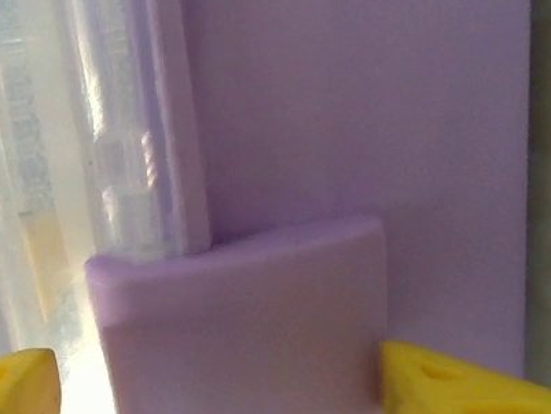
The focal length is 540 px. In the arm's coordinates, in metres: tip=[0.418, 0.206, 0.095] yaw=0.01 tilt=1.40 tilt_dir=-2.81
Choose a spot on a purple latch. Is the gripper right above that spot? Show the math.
Purple latch: pixel (237, 365)
Going straight down, the gripper lands at: (446, 330)
Offset right in the picture ≈ 0.004 m
Offset up in the picture ≈ 0.010 m, ignoring height (the point only appears below the landing spot because of the viewpoint)
Picture right, in the arm's axes = (cos(yaw), sin(yaw)) = (cos(0.01), sin(0.01)) = (1.000, 0.010)
Picture up, in the arm's axes = (-sin(yaw), cos(yaw)) = (-0.010, 1.000)
Move = offset right × picture right + offset up × picture up = 0.004 × (1.000, 0.010) + 0.010 × (-0.010, 1.000) = (0.004, 0.010) m
New position = tip + move = (0.418, 0.206) + (0.004, 0.010) = (0.422, 0.216) m
Length of the move = √(0.004² + 0.010²) = 0.011 m
Lined up (within 0.02 m)? 0.011 < 0.02, so yes
